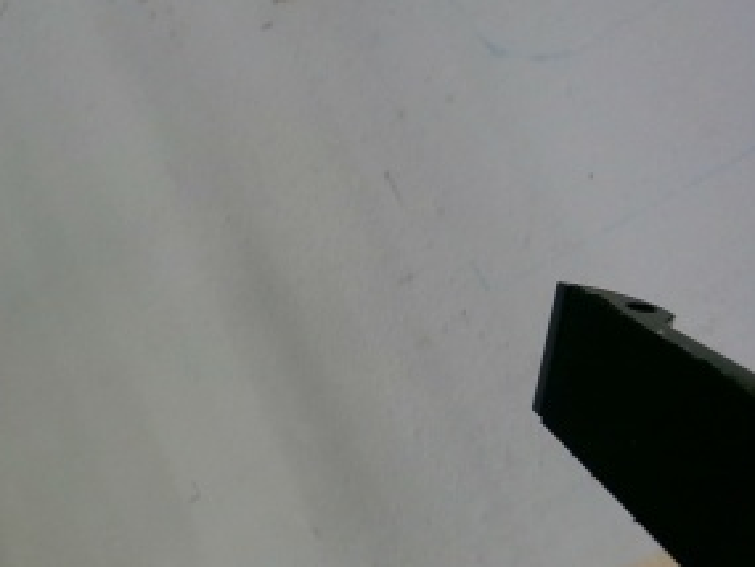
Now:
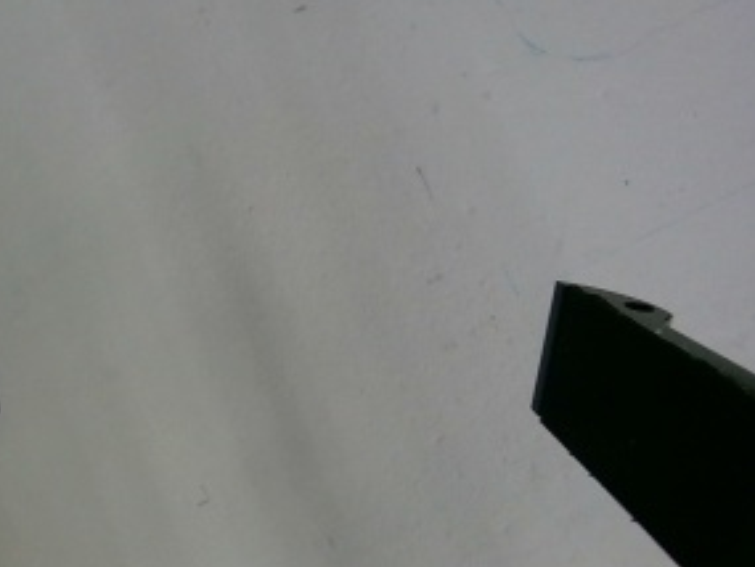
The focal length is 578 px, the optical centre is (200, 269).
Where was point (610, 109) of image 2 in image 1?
[572, 106]
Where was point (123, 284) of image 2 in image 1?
[111, 297]
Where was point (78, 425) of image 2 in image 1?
[75, 430]
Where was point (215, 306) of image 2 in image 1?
[198, 313]
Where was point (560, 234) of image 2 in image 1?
[527, 229]
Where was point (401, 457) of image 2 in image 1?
[380, 449]
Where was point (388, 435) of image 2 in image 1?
[366, 429]
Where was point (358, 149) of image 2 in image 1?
[328, 158]
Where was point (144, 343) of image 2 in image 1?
[133, 351]
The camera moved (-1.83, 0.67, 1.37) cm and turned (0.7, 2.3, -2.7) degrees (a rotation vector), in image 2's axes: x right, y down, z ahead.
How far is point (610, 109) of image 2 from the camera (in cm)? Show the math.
In image 1: (572, 106)
Lens distortion: small
With the camera's turn undone = (572, 106) rotated by (-0.7, -2.3, 2.7) degrees = (546, 134)
Shift in x = 546 − 610 = -64 px
Pixels from centre = 546 − 200 = 346 px
Depth = (focal length × move right − pixels from centre × move ahead) / shift = (578 × (-1.83) − 346 × 1.37) / (-64) = (-1057.74 − 474.02) / (-64) = -1531.76 / (-64) = 23.9 cm
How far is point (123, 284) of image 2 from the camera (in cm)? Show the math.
In image 1: (111, 297)
Lens distortion: small
With the camera's turn undone = (111, 297) rotated by (-0.7, -2.3, 2.7) degrees = (86, 299)
Shift in x = 86 − 123 = -37 px
Pixels from centre = 86 − 200 = -114 px
Depth = (focal length × move right − pixels from centre × move ahead) / shift = (578 × (-1.83) − (-114) × 1.37) / (-37) = (-1057.74 − (-156.18)) / (-37) = -901.56 / (-37) = 24.4 cm
